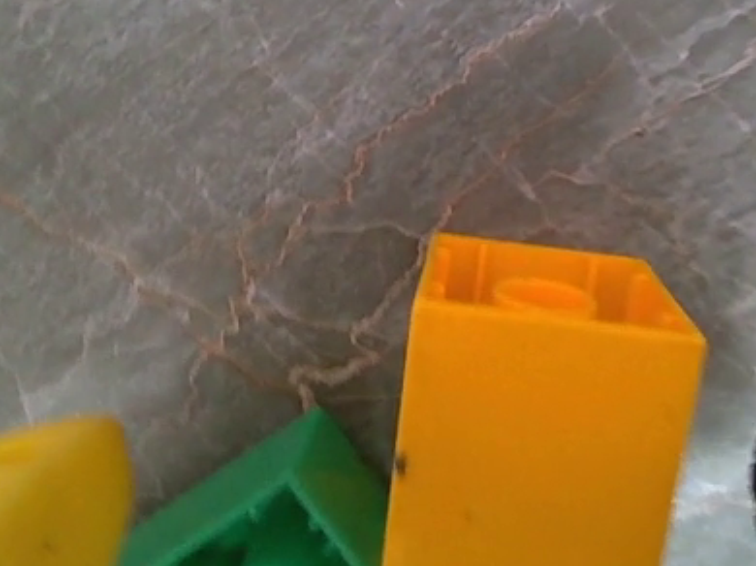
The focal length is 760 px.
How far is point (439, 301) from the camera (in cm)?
8.3
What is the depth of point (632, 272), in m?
0.107
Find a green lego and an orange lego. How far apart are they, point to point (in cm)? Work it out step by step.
Green lego: pixel (268, 553), depth ≈ 10.2 cm
Orange lego: pixel (553, 369), depth ≈ 8.2 cm
Gap across the image ≈ 4.6 cm
Depth gap = 10.2 - 8.2 = 2.0 cm
Straight-line distance = √(gap across the image² + depth gap²) = √(4.6² + 2.0²) = 5.0 cm
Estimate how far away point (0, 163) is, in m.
0.116
